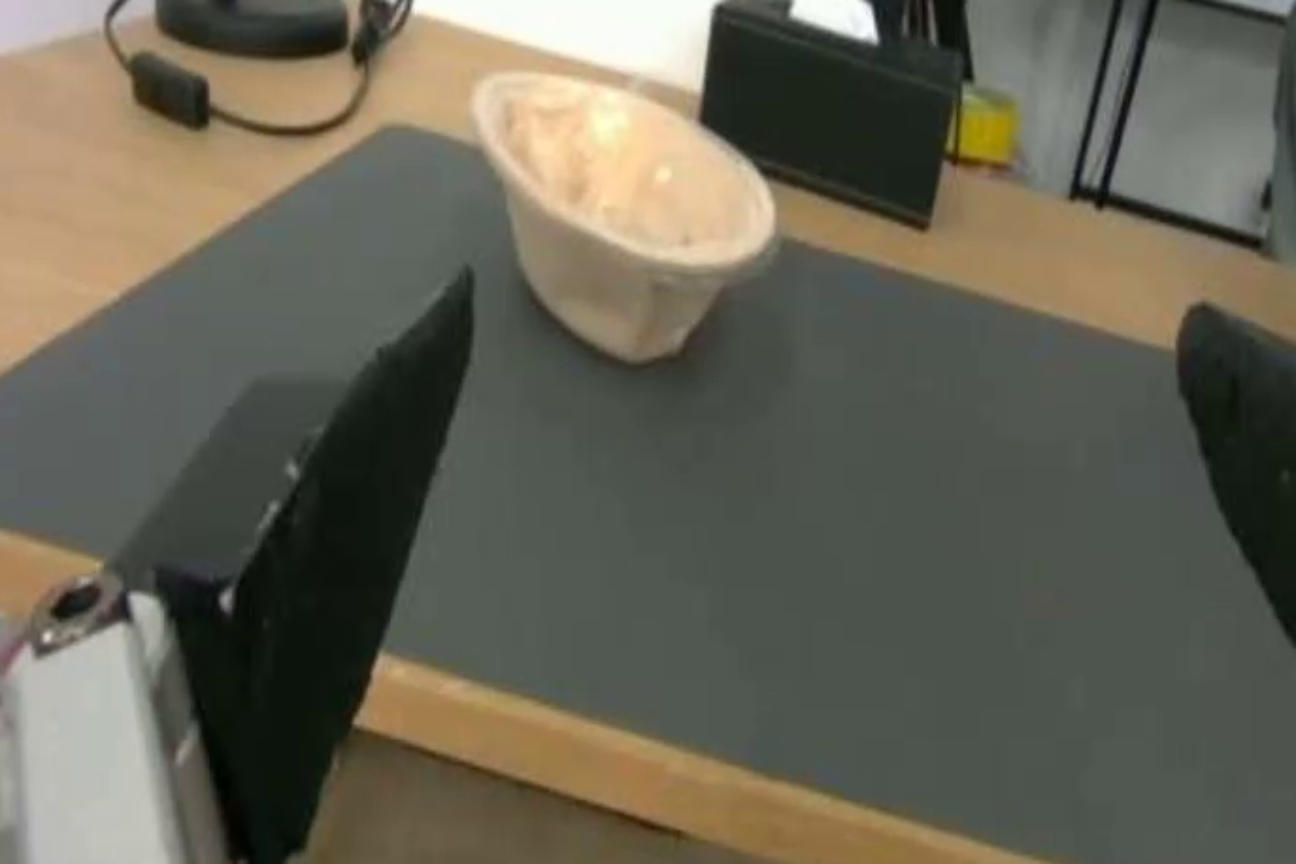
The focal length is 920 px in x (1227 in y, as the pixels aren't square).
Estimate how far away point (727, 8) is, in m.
0.724
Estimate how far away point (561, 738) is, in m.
0.302
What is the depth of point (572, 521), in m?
0.375
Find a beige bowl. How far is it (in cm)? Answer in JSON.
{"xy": [636, 249], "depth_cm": 41.0}
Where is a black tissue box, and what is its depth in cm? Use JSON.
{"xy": [838, 117], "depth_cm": 72.2}
